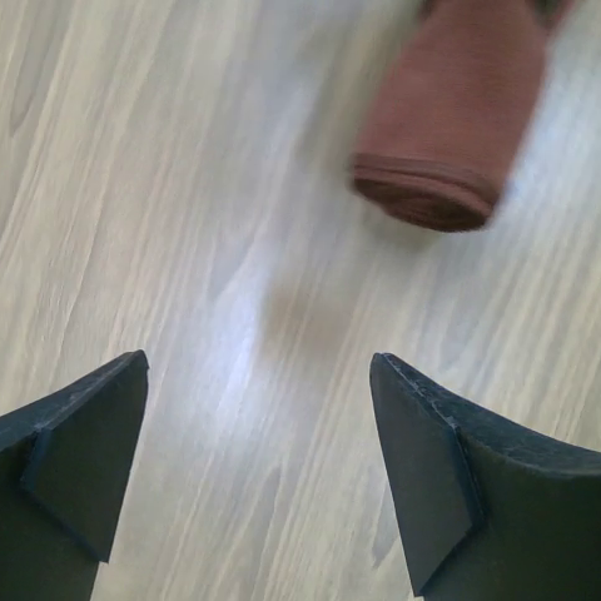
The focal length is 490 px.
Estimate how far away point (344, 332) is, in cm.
27.7
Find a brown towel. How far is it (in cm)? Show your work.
Location: (451, 113)
Edges: (391, 72), (526, 125)
Span in the image = sqrt((526 - 391)^2 + (125 - 72)^2) = 145 px
True span: about 6.0 cm
Depth = focal length * true span / span in the image = 490 * 6.0 / 145 = 20.3 cm
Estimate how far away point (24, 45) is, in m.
0.293
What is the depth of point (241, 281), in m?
0.283
